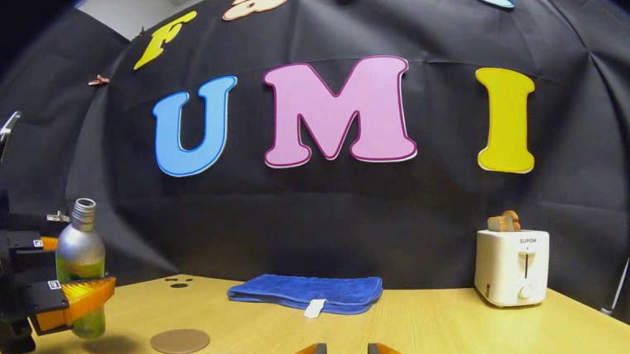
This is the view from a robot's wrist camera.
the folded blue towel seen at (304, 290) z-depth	54.7 cm
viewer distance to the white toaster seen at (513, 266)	34.8 cm
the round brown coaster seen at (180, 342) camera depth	28.2 cm
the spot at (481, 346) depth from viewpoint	22.8 cm
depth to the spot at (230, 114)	70.8 cm
